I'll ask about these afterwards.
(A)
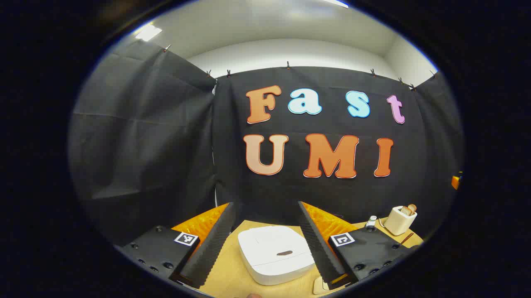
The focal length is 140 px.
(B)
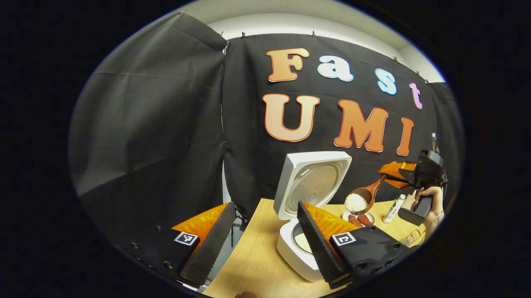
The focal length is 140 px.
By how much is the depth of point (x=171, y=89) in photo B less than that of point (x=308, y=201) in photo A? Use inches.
14.9

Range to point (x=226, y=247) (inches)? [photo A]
19.2

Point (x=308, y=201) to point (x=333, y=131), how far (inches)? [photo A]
21.3

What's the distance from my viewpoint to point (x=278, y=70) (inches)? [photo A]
35.0

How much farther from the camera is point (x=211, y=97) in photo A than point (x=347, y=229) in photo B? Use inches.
37.6

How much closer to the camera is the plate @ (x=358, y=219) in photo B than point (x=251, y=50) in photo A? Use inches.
16.5

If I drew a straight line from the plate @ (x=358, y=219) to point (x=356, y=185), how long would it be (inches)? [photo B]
10.1

